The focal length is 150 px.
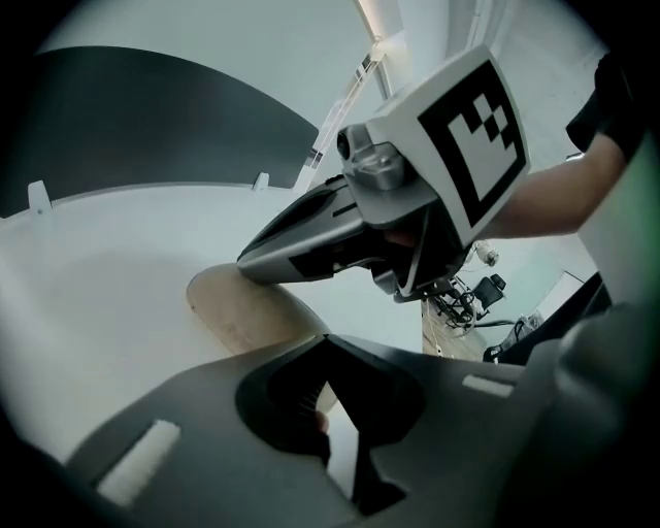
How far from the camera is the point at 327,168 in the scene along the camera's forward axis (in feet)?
3.474

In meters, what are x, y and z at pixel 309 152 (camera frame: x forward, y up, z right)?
(0.500, 0.402, -0.062)

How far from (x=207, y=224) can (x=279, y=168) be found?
339mm

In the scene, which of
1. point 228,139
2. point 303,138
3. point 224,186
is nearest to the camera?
point 228,139

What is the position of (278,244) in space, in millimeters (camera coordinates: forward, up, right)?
(105, 12, -33)

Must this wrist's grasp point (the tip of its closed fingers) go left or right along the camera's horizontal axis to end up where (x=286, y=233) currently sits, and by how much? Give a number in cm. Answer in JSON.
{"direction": "left", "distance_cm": 3.7}

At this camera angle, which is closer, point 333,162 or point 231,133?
point 231,133

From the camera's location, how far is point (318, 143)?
2.709ft

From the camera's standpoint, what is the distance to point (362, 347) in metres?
0.066

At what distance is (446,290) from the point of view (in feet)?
0.422

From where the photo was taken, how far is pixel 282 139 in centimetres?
37.9

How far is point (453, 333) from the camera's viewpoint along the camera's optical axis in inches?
85.26

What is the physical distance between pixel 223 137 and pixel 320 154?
796 millimetres

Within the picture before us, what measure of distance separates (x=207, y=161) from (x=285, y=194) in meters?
0.295

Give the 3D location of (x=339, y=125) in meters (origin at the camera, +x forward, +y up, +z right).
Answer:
(0.822, 0.891, 0.085)

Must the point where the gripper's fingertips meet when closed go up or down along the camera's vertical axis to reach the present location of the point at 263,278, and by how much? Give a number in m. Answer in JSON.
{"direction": "up", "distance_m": 0.040}

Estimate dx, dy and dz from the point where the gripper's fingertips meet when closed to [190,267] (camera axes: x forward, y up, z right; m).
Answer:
(0.049, 0.046, -0.180)

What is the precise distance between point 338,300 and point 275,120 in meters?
0.470

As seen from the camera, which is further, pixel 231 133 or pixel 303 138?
pixel 303 138

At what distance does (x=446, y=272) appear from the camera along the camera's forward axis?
8.4 centimetres

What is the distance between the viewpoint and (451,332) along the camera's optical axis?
2158mm

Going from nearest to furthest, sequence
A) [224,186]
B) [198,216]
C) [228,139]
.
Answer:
[198,216] < [228,139] < [224,186]

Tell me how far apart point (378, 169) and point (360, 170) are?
0.049 ft

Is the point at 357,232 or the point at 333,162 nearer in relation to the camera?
the point at 357,232

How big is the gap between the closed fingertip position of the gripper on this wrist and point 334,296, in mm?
151

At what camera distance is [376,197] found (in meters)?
0.076

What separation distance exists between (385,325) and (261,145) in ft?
1.716
